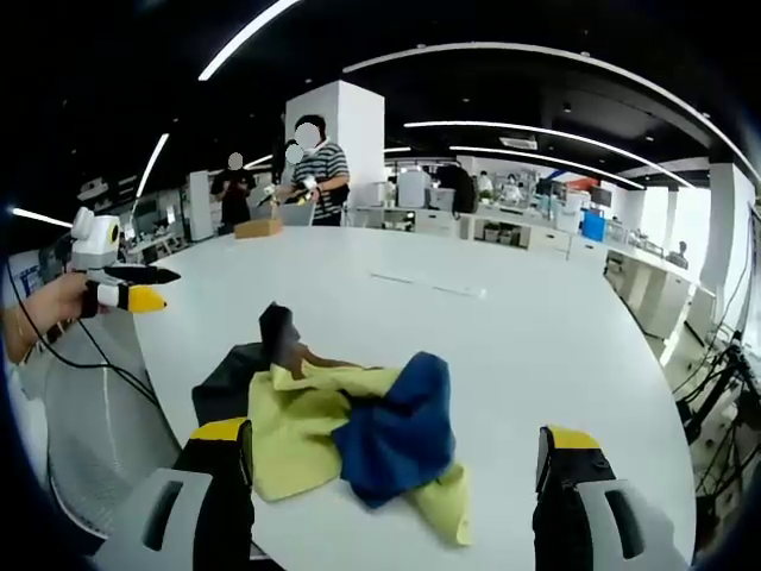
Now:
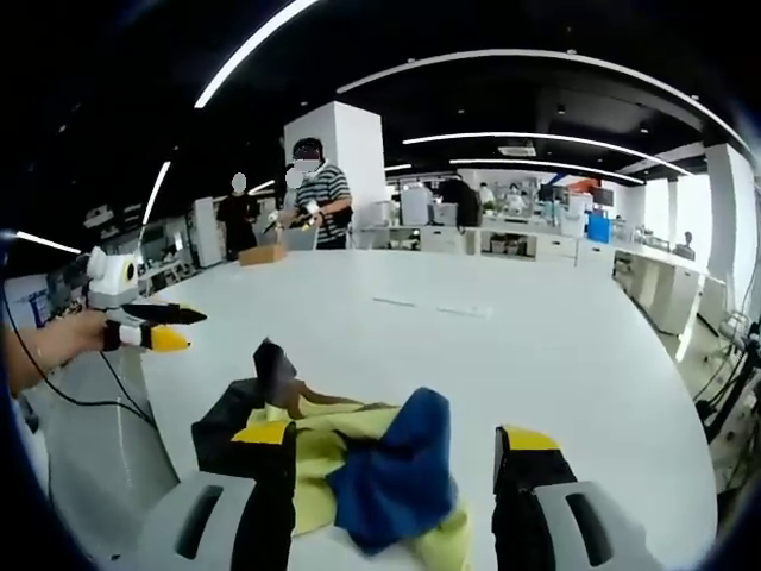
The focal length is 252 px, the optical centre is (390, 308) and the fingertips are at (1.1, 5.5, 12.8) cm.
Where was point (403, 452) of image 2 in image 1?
[404, 410]
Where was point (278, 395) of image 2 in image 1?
[284, 357]
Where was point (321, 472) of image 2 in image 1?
[326, 429]
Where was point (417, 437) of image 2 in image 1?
[419, 395]
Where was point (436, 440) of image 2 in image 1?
[436, 399]
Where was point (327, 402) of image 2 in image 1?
[329, 365]
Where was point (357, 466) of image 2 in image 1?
[361, 423]
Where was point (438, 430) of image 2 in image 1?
[438, 389]
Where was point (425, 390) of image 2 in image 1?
[425, 354]
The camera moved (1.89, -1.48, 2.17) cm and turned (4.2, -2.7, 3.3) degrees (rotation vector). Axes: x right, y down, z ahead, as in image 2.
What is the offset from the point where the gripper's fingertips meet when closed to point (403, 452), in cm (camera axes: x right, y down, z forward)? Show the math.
Same point in image 1: (404, 410)
Lens distortion: too large to triangulate
Depth by eye ≈ 18.0 cm
Right of the camera ≈ 1.1 cm
Down from the camera ≈ 11.6 cm
Offset = (right, down, depth) - fingertips = (1.1, 11.6, 18.0) - (1.1, 5.5, 12.8) = (0.0, 6.1, 5.2) cm
Is that point where the fingertips would close? no
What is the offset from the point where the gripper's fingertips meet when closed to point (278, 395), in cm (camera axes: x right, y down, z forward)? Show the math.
Same point in image 1: (284, 357)
Lens distortion: too large to triangulate
Depth by eye ≈ 25.8 cm
Right of the camera ≈ -12.8 cm
Down from the camera ≈ 10.0 cm
Offset = (right, down, depth) - fingertips = (-12.8, 10.0, 25.8) - (1.1, 5.5, 12.8) = (-13.9, 4.5, 13.0) cm
Is that point where the fingertips would close? no
